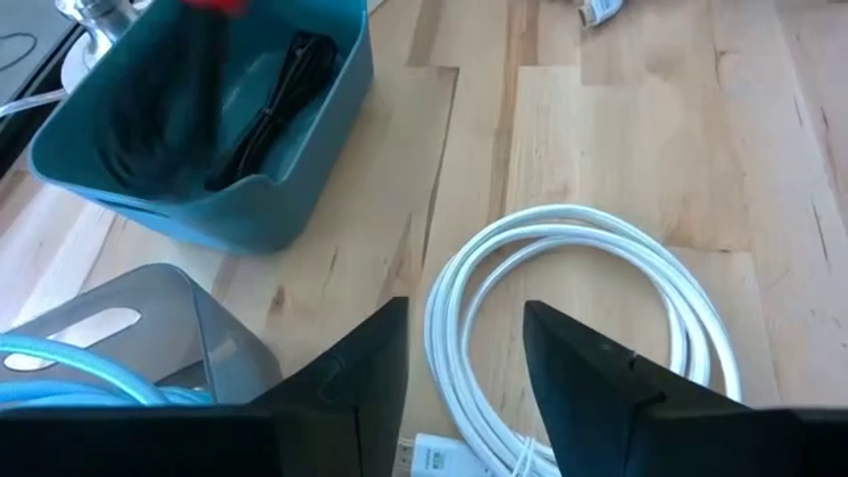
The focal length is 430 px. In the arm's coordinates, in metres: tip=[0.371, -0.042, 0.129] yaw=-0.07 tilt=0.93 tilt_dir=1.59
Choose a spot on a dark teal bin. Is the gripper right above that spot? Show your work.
Dark teal bin: pixel (245, 219)
Going straight down, the gripper lands at: (476, 409)
Offset right in the picture ≈ -0.117 m
Offset up in the picture ≈ 0.092 m
Picture right, in the arm's axes = (cos(yaw), sin(yaw)) = (cos(-0.07), sin(-0.07)) = (0.998, -0.070)
Picture up, in the arm's axes = (-sin(yaw), cos(yaw)) = (0.070, 0.998)
Move = offset right * picture right + offset up * picture up = -0.117 * (0.998, -0.070) + 0.092 * (0.070, 0.998) = (-0.110, 0.100) m
Target = tip + move = (0.371, -0.042) + (-0.110, 0.100) = (0.261, 0.058) m
Distance to move = sqrt((-0.110)^2 + 0.100^2) = 0.149 m
Lined up (within 0.02 m)? 0.149 >= 0.02, so no
